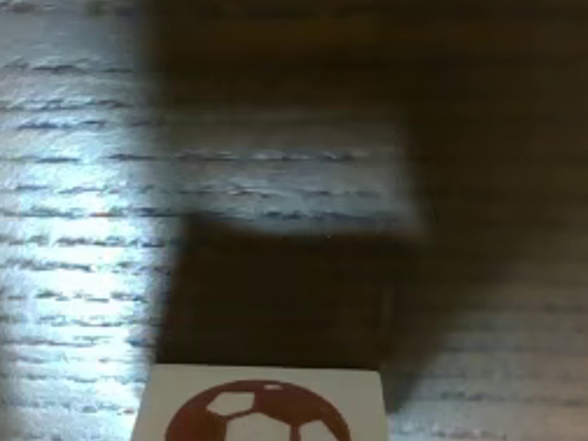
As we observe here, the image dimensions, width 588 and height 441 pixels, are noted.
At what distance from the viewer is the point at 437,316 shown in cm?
9.7

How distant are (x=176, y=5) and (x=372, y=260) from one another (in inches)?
1.48

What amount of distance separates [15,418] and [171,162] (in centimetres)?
4.7

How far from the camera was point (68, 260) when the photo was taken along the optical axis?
0.10 metres

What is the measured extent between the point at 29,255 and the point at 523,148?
0.200 feet

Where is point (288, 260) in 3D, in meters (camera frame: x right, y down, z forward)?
(-0.001, 0.005, 0.094)

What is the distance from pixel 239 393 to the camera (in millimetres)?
94

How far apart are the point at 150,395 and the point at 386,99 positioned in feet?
0.15

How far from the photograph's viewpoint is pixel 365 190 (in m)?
0.09

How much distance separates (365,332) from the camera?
0.10 metres

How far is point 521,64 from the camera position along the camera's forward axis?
83 mm

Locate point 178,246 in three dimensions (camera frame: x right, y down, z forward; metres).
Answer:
(-0.014, 0.003, 0.093)

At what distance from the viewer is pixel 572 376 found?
0.10m

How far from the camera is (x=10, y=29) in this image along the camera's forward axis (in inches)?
3.22

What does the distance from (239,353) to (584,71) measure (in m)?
0.05

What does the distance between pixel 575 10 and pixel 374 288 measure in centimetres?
3.8

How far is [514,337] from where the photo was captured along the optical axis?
3.87 inches

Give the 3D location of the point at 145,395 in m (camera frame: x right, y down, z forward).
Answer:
(-0.019, 0.022, 0.094)

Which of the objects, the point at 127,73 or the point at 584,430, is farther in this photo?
the point at 584,430
